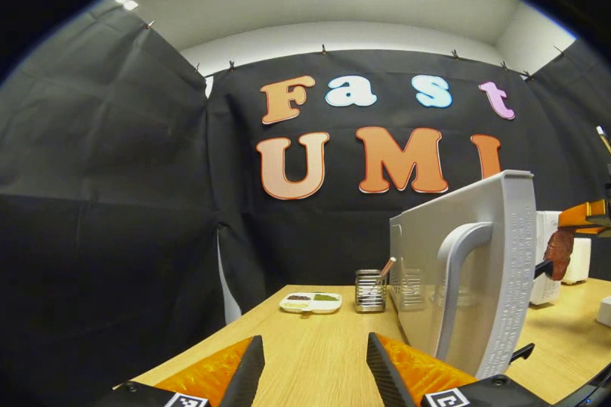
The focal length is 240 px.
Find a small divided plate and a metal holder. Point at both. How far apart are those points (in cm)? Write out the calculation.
Small divided plate: pixel (299, 303), depth ≈ 60.7 cm
Metal holder: pixel (370, 289), depth ≈ 59.6 cm
Offset across the image ≈ 18.9 cm
Depth offset = 60.7 − 59.6 = 1.1 cm
Distance = √(offset across the image² + depth offset²) = √(18.9² + 1.1²) = 18.9 cm
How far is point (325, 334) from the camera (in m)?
0.424
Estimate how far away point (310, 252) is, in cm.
98.6
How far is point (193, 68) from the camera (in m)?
0.909
